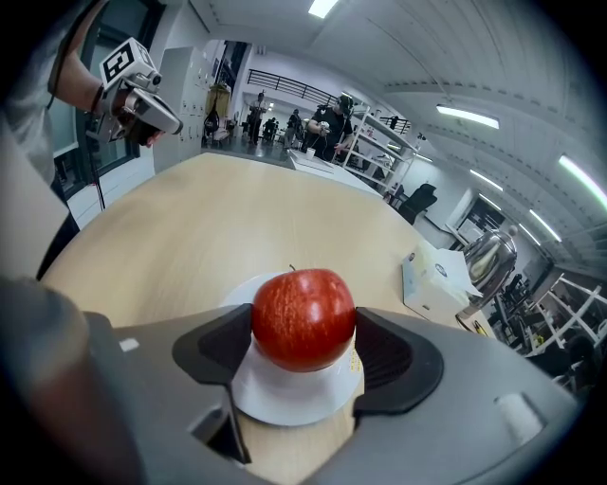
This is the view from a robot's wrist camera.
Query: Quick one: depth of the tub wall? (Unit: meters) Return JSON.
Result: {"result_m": null}
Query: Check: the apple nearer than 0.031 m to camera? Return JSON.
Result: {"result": false}
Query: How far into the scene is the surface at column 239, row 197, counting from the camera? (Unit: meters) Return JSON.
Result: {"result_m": 0.311}
